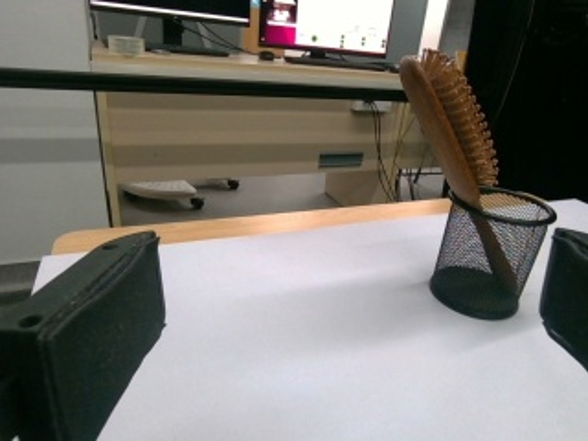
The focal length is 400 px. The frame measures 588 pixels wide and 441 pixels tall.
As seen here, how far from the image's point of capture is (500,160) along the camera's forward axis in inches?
59.89

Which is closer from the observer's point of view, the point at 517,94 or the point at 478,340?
the point at 478,340

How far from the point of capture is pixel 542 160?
59.88 inches

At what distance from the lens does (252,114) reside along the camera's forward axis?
1467mm

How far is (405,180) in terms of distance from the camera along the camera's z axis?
88.02 inches

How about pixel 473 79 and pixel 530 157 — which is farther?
pixel 530 157

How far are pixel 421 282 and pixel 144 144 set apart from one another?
1.21 m

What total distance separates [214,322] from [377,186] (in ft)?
5.32

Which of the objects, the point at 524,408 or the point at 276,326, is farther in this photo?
the point at 276,326

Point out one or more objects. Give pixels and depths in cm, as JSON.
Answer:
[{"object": "cup", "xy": [489, 254], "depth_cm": 32.9}]

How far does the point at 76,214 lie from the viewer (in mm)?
1353

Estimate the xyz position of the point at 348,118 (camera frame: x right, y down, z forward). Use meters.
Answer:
(0.221, -0.414, 1.612)

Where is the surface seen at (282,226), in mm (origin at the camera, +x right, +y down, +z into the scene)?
(-15, 9, 533)

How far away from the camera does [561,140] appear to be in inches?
56.78

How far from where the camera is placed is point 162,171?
144.6 cm

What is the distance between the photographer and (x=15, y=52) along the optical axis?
1.13 metres

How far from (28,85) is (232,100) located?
2.094 ft

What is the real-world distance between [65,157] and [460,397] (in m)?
1.34
